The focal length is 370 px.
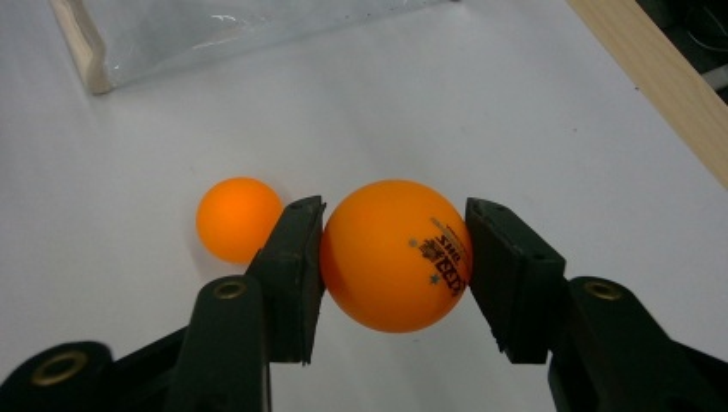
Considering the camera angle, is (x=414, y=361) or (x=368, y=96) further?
(x=368, y=96)

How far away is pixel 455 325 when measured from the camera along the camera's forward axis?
191 mm

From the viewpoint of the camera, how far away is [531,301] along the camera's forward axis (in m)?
0.072

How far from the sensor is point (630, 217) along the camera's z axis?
23.0cm

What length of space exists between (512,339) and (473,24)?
0.249 meters

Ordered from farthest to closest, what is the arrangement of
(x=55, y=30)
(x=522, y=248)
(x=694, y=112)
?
(x=694, y=112) > (x=55, y=30) > (x=522, y=248)

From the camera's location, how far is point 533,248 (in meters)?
0.074

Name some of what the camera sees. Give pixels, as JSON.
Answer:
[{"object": "orange ball", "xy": [395, 254]}]

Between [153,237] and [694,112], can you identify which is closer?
[153,237]

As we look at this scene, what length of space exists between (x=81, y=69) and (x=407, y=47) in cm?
19.2

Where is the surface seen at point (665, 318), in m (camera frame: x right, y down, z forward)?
(0.172, 0.064, 0.211)

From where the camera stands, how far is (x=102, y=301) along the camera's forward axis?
170 mm

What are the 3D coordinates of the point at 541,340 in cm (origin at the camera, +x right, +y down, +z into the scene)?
(3.6, 2.7, 7.5)

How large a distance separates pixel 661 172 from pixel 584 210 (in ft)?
0.229

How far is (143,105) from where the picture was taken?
20.5cm

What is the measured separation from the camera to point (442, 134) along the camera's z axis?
0.229 metres

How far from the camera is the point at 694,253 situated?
0.749 feet

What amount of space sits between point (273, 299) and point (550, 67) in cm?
26.7
